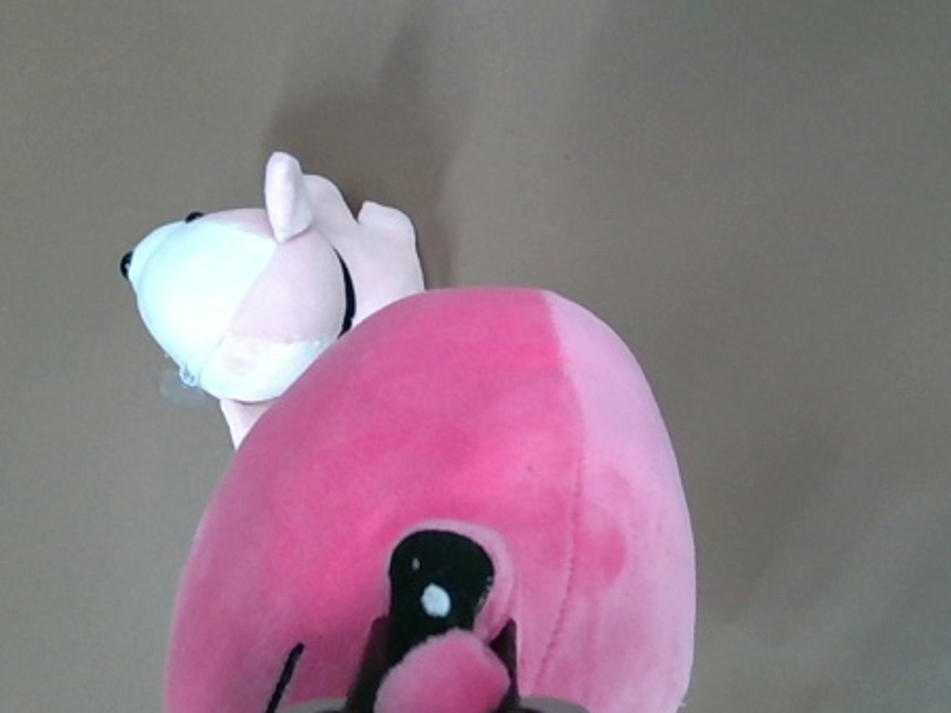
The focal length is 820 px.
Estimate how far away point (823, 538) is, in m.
0.629
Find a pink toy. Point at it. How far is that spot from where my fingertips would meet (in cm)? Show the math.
Where the fingertips would meet: pixel (442, 661), depth ≈ 16.4 cm
Pink toy: pixel (488, 414), depth ≈ 19.4 cm
Ahead = object depth - fingertip depth = 19.4 - 16.4 = 3.0 cm
Right of the fingertips ≈ 0.9 cm
Down from the fingertips ≈ -4.8 cm
Total distance = √(ahead² + right² + down²) = √(3.0² + 0.9² + (-4.8)²) = 5.7 cm
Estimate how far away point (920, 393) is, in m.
0.582
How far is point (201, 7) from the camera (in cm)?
51.2
